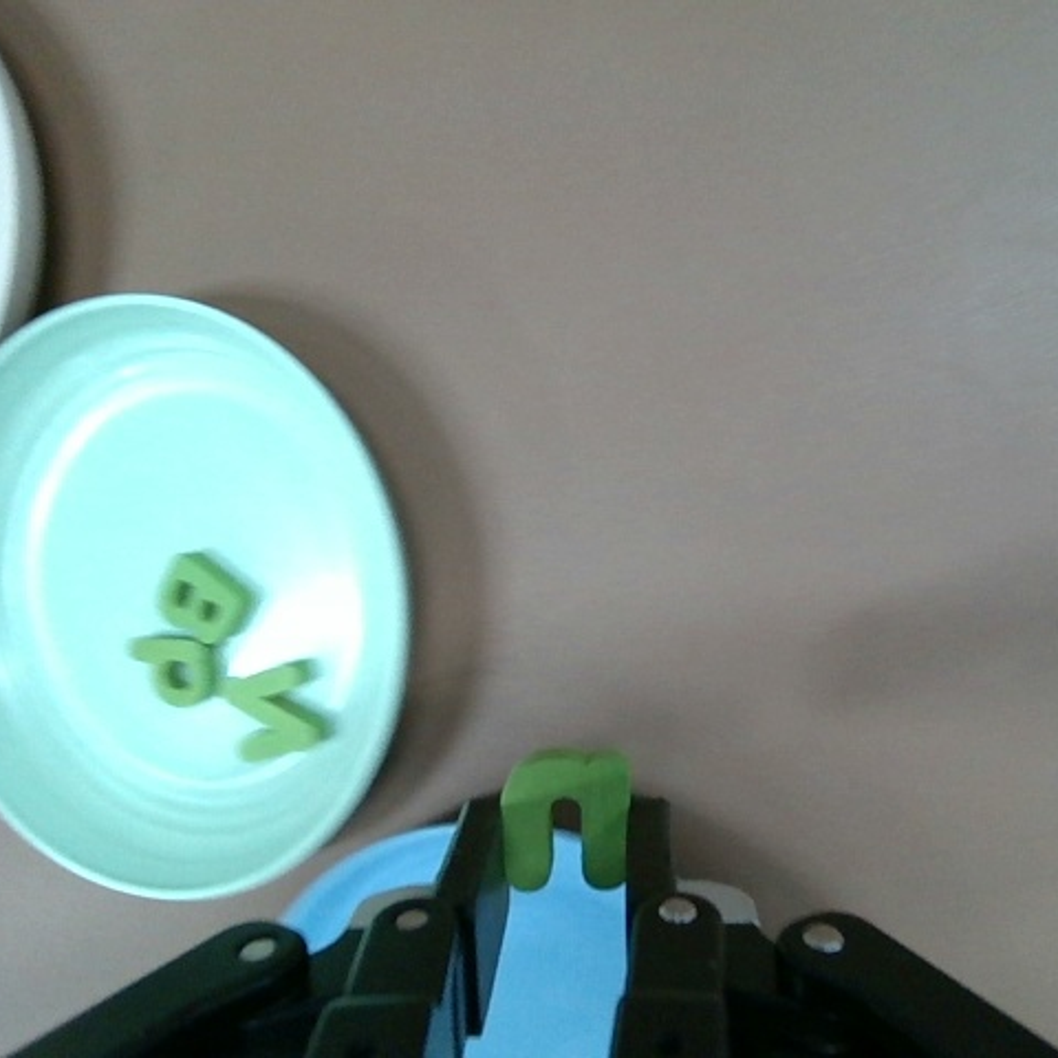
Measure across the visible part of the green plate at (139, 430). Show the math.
Actual size ≈ 19.6 cm
Opposite edges: (159, 298), (159, 895)
Apparent size = 895 - 298 = 597 px
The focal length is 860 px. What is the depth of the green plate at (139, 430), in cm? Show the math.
Distance from the camera = focal length · actual size / apparent size = 860 · 19.6 / 597 = 28.2 cm
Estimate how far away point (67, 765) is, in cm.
30.7
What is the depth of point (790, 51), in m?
0.236
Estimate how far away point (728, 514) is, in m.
0.249
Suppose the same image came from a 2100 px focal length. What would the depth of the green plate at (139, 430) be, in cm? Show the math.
Distance from the camera = focal length · actual size / apparent size = 2100 · 19.6 / 597 = 68.9 cm
